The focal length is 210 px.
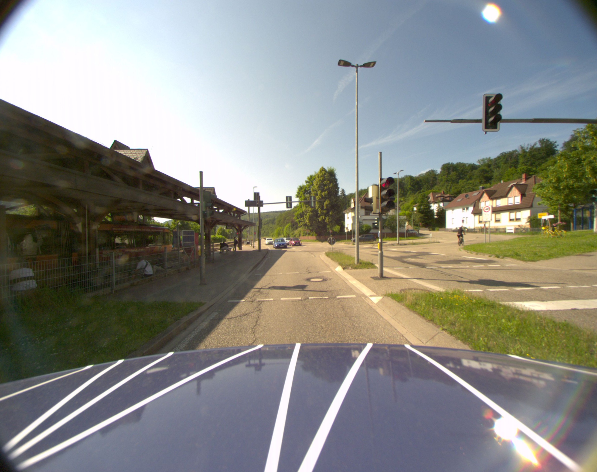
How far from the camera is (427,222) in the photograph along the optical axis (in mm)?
69650

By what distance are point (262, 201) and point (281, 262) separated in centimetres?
1097

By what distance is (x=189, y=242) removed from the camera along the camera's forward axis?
35.0 ft

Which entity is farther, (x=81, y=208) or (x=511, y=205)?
(x=511, y=205)

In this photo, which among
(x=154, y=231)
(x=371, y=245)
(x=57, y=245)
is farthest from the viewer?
(x=371, y=245)

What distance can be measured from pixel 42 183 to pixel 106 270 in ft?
8.48

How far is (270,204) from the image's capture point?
76.9 ft

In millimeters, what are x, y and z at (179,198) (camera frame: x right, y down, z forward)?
(-7287, -2299, 13037)

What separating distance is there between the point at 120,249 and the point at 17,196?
15.1 m

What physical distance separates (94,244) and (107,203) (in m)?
1.87

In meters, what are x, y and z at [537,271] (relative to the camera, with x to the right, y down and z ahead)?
(9.96, 1.50, 8.83)

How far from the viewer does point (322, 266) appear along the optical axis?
39.7 feet

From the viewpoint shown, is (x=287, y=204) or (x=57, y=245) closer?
(x=57, y=245)

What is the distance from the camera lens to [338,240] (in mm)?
46007

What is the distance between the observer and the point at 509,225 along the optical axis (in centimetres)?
4305

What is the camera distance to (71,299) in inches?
190

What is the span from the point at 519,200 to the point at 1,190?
203 feet

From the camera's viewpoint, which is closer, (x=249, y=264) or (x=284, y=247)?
(x=249, y=264)

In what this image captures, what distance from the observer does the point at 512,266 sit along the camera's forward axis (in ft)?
33.2

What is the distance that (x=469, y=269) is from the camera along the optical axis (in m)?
9.54

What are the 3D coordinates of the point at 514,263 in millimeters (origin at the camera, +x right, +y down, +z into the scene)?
(10563, 1351, 10343)

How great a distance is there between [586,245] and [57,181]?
24505 mm

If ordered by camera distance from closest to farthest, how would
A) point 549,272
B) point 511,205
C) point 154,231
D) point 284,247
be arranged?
point 549,272 < point 154,231 < point 284,247 < point 511,205
